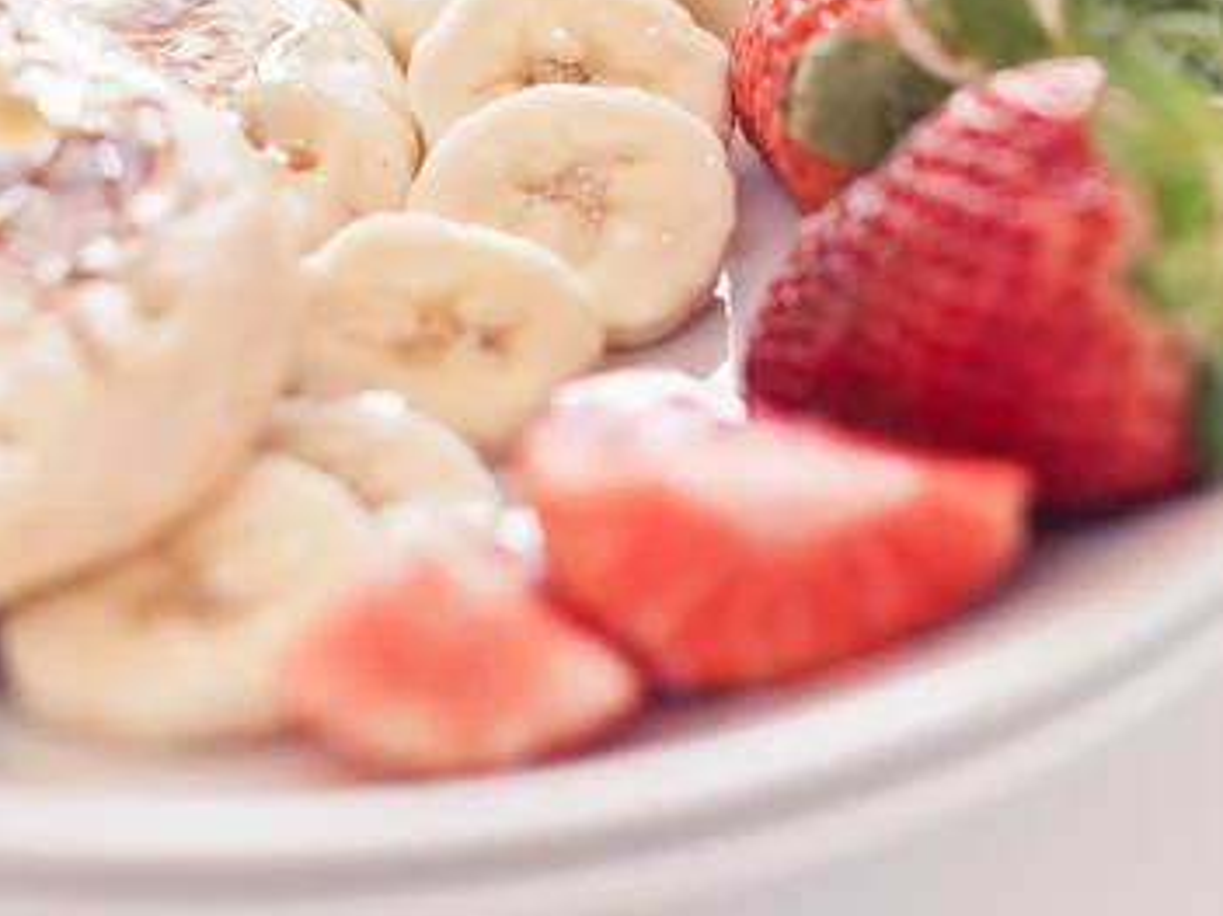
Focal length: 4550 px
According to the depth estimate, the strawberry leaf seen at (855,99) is 15 inches from the camera.
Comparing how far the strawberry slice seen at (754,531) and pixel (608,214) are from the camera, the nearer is the strawberry slice seen at (754,531).
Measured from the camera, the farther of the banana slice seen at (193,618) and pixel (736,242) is pixel (736,242).
